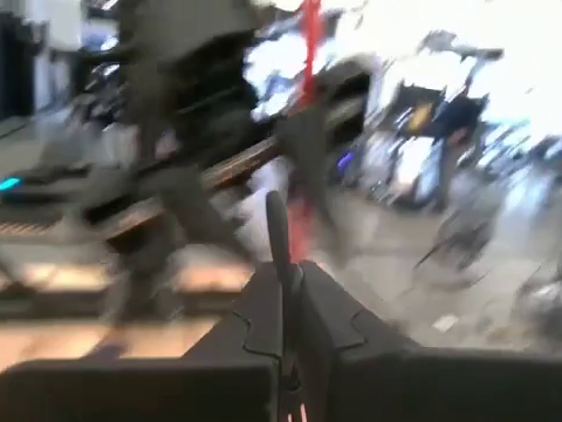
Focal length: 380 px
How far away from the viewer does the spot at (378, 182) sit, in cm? 488.1cm
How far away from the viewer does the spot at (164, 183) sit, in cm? 18.4cm
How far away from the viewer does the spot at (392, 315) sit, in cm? 250.5cm
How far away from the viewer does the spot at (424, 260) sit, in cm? 337.1cm
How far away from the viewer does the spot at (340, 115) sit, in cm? 21.9cm
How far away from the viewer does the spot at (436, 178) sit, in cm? 464.9cm
